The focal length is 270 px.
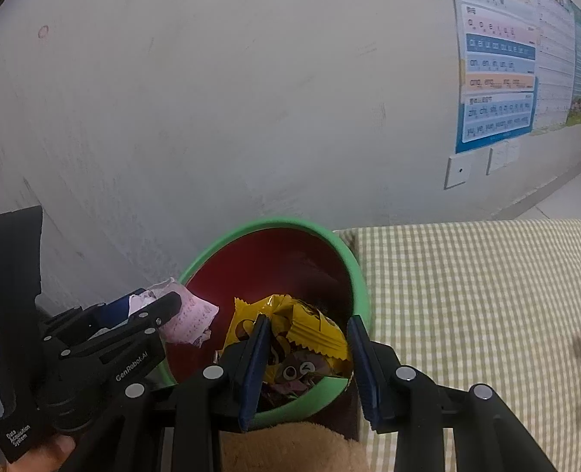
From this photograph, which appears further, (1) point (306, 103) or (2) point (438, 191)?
(2) point (438, 191)

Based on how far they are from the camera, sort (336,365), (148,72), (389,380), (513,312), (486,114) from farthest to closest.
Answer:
(486,114), (148,72), (513,312), (336,365), (389,380)

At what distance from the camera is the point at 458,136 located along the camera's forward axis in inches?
18.78

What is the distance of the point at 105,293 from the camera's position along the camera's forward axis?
45.9 cm

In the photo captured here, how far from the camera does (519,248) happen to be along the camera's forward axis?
0.804 ft

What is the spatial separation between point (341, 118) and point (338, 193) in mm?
148

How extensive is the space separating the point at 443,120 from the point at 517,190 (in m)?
0.581

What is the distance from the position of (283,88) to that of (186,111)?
13.9 cm

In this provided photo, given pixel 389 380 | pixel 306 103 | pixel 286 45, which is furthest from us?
pixel 306 103

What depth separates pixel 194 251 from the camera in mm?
475

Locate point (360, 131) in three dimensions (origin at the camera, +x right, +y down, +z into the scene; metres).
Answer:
(0.116, -0.182, 0.418)

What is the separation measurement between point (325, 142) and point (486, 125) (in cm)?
43.8

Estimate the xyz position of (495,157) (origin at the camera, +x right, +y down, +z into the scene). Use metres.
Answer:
(0.560, -0.236, 0.551)

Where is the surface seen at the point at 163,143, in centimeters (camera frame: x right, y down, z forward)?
(-18.5, -13.6, 33.6)

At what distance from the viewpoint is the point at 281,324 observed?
0.357 feet

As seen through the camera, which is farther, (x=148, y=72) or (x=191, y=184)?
(x=191, y=184)

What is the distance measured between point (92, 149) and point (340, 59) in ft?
1.271

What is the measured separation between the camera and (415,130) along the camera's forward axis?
44.5 cm

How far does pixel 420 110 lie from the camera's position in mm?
418

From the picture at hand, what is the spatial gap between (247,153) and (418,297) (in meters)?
0.311

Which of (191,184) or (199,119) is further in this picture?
(191,184)

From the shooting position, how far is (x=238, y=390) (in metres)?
0.069

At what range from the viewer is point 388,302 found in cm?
25.2
